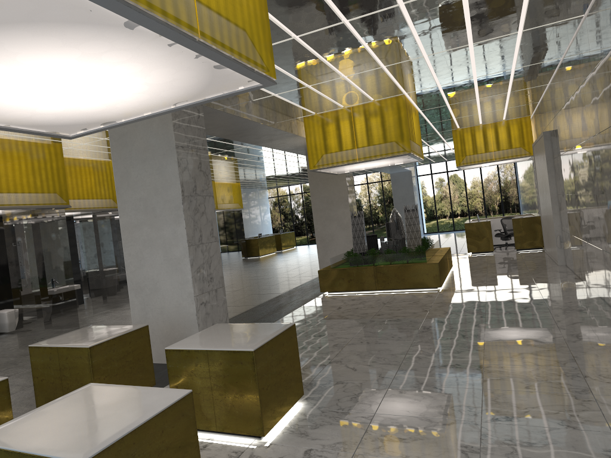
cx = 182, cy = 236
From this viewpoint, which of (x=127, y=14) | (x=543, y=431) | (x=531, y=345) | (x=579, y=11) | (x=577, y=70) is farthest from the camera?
(x=577, y=70)

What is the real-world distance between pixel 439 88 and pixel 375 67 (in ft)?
14.7

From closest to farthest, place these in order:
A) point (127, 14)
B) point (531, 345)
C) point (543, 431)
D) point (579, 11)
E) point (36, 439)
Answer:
point (127, 14), point (36, 439), point (543, 431), point (531, 345), point (579, 11)

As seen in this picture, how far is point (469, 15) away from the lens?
927 centimetres

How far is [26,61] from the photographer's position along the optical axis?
13.3ft

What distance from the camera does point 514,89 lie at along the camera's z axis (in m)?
16.1

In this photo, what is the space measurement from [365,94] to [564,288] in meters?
7.30

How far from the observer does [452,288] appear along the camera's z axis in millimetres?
15337

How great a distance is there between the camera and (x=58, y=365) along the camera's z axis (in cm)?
780

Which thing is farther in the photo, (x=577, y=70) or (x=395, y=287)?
(x=395, y=287)

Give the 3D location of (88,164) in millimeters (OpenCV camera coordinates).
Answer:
(-3557, -2776, 19501)

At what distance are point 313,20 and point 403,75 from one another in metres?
5.46

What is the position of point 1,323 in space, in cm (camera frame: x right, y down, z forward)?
(-587, 282, 1656)

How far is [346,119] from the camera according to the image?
52.1 ft

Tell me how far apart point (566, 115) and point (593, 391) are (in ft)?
32.8

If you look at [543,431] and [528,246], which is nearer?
[543,431]

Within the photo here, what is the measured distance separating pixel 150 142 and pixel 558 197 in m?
14.7

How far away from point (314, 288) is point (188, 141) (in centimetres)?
1042

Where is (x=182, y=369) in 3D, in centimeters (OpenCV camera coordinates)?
(1, 173, 663)

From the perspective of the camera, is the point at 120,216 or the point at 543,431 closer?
the point at 543,431

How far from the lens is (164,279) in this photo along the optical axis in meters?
10.4

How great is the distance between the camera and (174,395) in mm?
4720

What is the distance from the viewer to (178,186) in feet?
33.0
